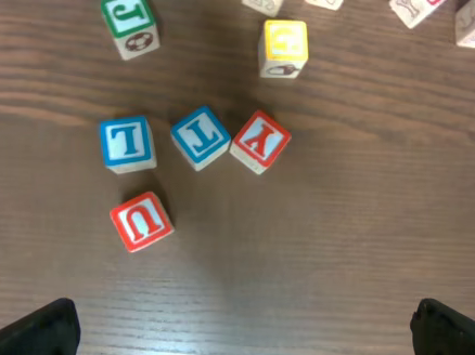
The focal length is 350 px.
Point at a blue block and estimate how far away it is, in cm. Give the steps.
Position in the image: (200, 136)
Endpoints: (185, 117), (216, 157)
Span in the image = sqrt((216 - 185)**2 + (157 - 117)**2) = 51 px
True span ~ 3.4 cm
Distance = focal length * true span / span in the image = 350 * 3.4 / 51 = 23.3 cm
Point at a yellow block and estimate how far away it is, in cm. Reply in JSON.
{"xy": [284, 48], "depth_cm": 24.8}
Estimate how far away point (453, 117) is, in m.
0.292
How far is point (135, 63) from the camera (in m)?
0.266
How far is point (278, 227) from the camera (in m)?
0.266
